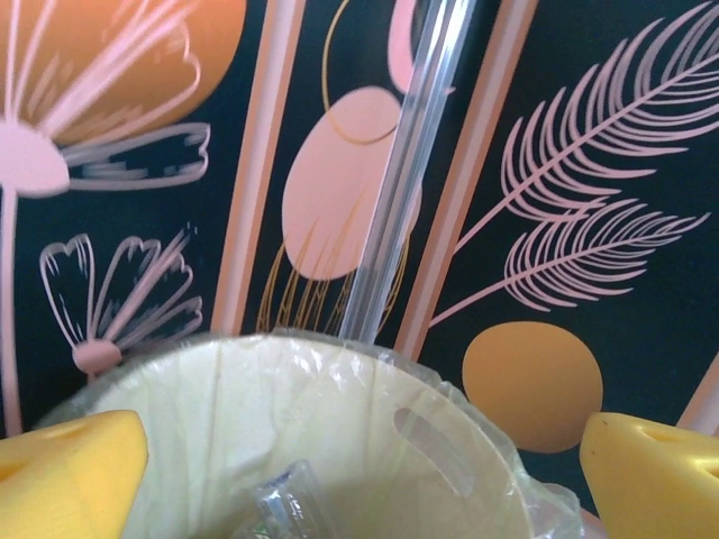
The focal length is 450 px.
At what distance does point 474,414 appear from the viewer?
0.33m

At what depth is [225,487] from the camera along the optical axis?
389 millimetres

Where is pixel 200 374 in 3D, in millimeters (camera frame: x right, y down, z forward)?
(-119, 78, 336)

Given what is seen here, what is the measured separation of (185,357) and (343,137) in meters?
0.31

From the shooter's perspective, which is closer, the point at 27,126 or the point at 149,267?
the point at 27,126

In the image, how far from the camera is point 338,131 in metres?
0.51

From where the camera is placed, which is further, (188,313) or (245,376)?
(188,313)

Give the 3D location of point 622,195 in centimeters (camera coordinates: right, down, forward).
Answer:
(29.6, -8.5, 49.1)

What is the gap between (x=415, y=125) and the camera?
591 mm

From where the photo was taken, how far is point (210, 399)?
350 millimetres

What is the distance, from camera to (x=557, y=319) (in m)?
0.55

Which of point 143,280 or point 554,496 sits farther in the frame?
point 143,280

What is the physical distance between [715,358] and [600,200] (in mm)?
203

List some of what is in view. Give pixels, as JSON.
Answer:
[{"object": "clear bottle", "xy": [281, 511]}]

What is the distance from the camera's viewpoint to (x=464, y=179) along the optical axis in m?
0.59

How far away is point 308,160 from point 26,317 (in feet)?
0.96

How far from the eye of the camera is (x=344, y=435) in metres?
0.40

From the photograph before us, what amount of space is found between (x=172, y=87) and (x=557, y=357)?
20.16 inches
